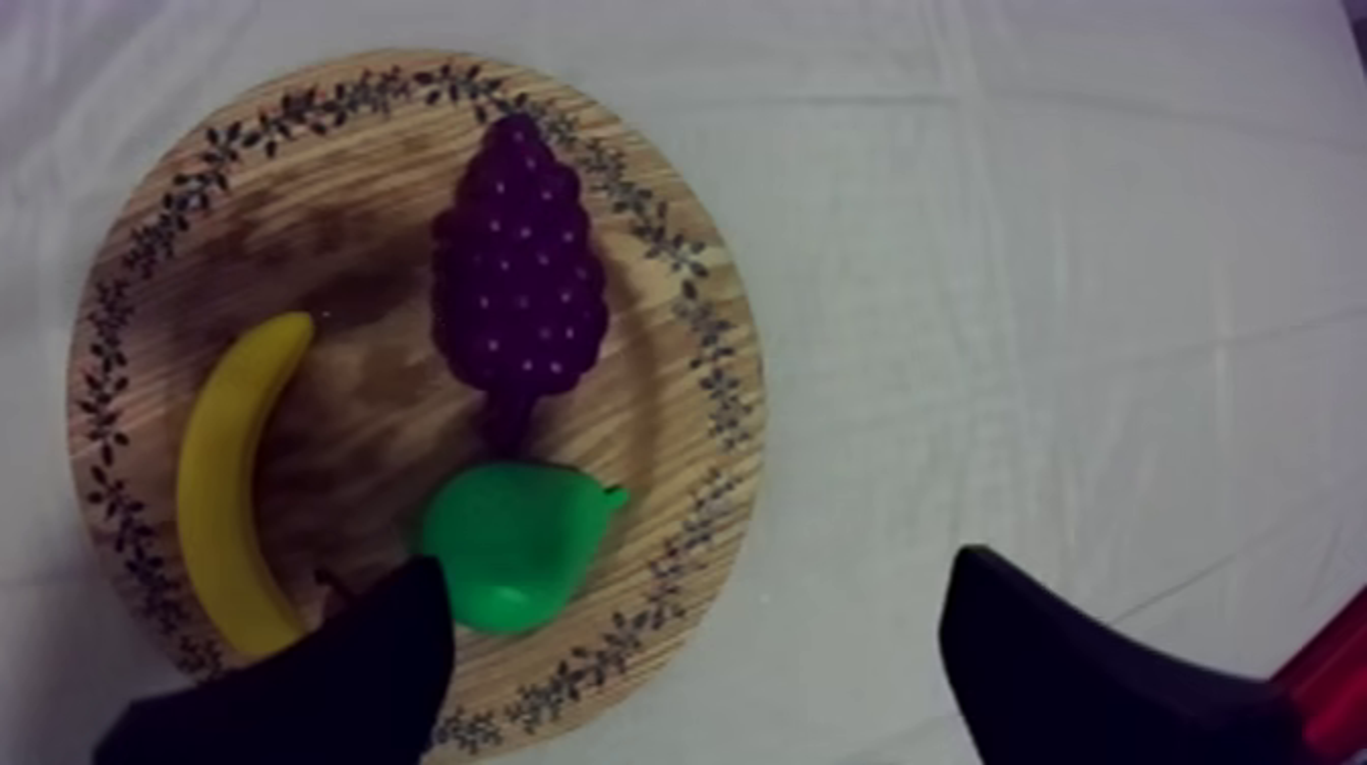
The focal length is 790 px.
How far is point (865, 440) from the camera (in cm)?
40.3
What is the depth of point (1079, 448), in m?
0.449
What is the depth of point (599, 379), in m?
0.362
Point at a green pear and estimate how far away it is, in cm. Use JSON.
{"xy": [513, 542], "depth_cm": 30.7}
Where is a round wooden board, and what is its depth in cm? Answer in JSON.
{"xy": [161, 265], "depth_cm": 29.2}
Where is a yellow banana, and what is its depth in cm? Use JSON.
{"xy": [226, 479], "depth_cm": 27.9}
